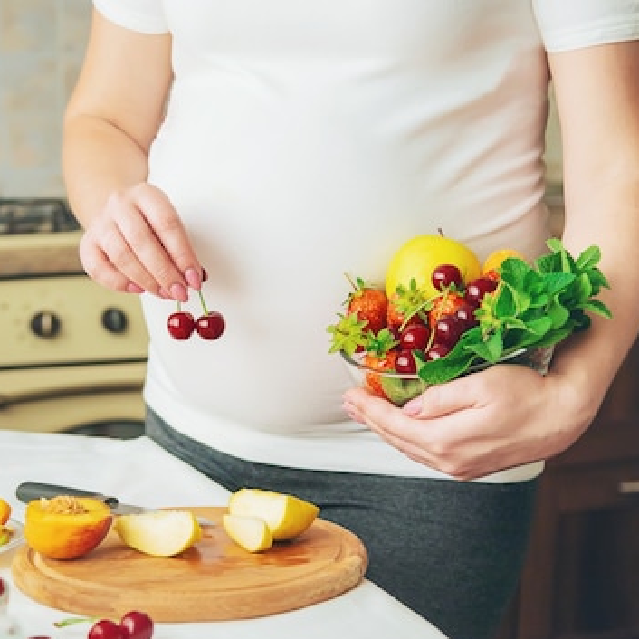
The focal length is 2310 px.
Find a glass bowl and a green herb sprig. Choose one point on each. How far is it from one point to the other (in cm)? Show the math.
Glass bowl: pixel (419, 386), depth ≈ 181.1 cm
Green herb sprig: pixel (527, 310), depth ≈ 175.4 cm
Offset across the image ≈ 9.8 cm
Depth offset = 181.1 - 175.4 = 5.7 cm
Total distance = sqrt(offset across the image^2 + depth offset^2) = sqrt(9.8^2 + 5.7^2) = 11.3 cm
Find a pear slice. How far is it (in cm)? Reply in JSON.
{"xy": [274, 511], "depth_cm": 183.2}
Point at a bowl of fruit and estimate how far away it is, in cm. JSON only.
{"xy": [462, 315], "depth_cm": 178.2}
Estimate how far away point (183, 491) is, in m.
2.079
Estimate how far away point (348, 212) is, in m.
2.105
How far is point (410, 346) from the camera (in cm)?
181.2
